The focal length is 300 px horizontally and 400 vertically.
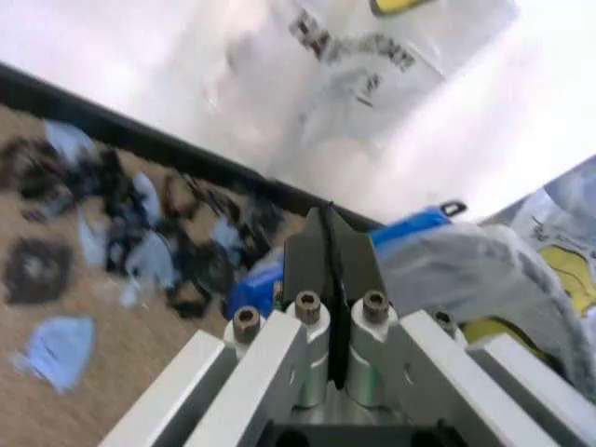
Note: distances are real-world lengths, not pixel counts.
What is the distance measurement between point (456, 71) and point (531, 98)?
155mm

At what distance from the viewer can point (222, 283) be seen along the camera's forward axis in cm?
43.5

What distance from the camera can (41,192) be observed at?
0.356m

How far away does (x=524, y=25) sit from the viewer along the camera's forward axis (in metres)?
0.338

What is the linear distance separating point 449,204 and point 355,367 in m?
0.563

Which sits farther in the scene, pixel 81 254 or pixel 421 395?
pixel 81 254

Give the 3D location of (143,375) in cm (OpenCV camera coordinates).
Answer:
(-18.2, 13.5, 35.8)

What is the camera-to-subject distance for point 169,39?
327 mm

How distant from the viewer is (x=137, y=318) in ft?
1.215

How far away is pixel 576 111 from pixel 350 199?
1.106 ft

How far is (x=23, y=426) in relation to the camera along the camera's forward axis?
292 millimetres

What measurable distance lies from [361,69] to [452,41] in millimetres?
97

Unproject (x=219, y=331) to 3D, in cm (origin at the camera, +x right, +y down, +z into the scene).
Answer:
(-10.8, 11.2, 42.3)

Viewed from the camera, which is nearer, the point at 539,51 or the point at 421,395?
the point at 421,395

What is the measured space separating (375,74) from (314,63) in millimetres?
131

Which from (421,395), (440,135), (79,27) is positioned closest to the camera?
(421,395)

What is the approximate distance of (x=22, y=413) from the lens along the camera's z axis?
29.4 cm

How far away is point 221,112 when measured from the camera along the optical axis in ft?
0.919

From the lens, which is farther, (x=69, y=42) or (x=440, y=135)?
(x=440, y=135)

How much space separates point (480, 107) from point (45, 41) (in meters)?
0.529

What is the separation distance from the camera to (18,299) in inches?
12.48

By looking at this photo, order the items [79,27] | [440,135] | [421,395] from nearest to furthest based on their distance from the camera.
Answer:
[421,395] → [79,27] → [440,135]

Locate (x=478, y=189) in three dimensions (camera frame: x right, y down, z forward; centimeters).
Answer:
(33.1, -4.8, 55.0)
